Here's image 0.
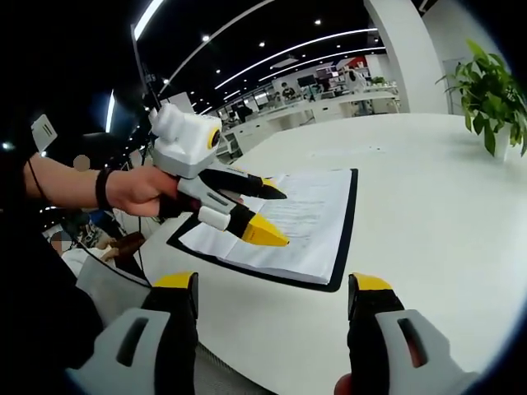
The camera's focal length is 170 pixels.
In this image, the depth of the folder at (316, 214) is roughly 0.307 metres.
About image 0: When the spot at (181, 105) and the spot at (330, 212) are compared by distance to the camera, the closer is the spot at (330, 212).
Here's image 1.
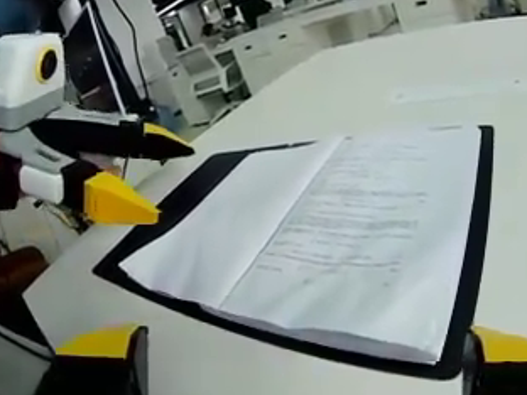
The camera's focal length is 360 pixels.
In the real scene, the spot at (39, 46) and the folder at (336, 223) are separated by 0.298 metres, point to point.
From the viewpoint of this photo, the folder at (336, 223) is 0.334 metres away.
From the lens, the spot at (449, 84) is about 0.514 metres away.
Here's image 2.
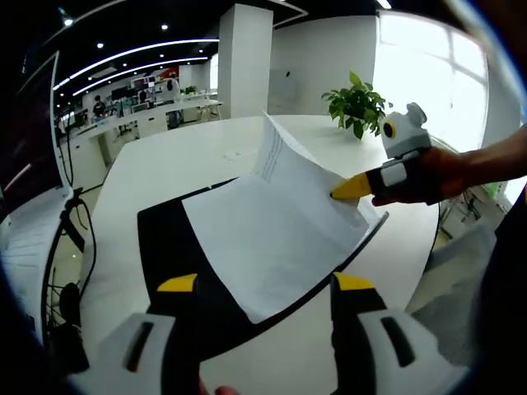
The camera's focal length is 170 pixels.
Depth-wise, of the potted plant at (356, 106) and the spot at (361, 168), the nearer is the spot at (361, 168).
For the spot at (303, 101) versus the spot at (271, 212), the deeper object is the spot at (303, 101).
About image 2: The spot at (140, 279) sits 0.195 metres from the camera.
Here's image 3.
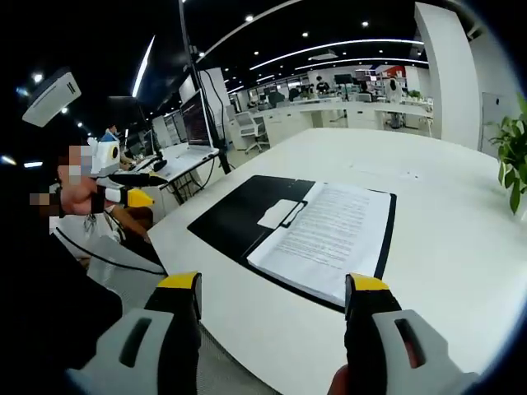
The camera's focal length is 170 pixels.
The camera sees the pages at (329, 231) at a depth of 0.318 metres.
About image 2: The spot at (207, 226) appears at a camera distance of 0.299 metres.
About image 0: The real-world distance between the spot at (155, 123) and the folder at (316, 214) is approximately 0.283 metres.
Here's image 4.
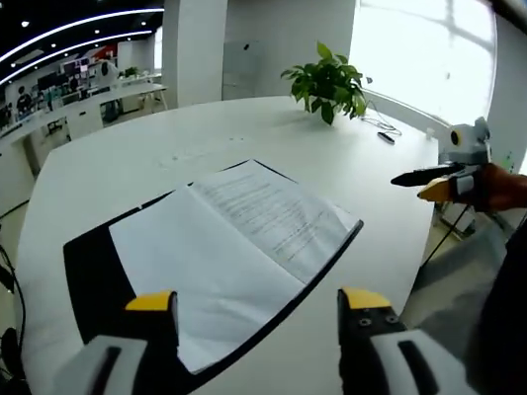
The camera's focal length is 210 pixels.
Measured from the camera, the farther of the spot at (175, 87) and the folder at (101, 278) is the spot at (175, 87).
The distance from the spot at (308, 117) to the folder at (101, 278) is 1.043 metres.
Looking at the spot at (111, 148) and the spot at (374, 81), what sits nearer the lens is the spot at (111, 148).
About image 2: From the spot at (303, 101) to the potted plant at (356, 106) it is 2.445 metres.
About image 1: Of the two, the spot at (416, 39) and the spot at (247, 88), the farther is the spot at (247, 88).
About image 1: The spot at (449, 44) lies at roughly 0.709 metres from the camera.
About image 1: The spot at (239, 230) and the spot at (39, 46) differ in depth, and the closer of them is the spot at (39, 46).
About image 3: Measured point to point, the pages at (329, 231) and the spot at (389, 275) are 0.144 metres apart.
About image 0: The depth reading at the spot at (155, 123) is 0.139 metres.
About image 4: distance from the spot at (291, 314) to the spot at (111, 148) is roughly 0.720 metres
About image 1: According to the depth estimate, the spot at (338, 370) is 0.214 metres from the camera.
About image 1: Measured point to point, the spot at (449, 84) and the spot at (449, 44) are 0.294 metres apart.
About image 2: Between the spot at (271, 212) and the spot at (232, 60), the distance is 2.817 metres.
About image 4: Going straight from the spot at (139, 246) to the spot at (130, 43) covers 7.563 metres.
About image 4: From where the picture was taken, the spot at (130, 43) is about 4.240 metres away.
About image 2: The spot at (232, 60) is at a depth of 2.040 metres.
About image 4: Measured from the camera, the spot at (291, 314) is 0.231 metres away.
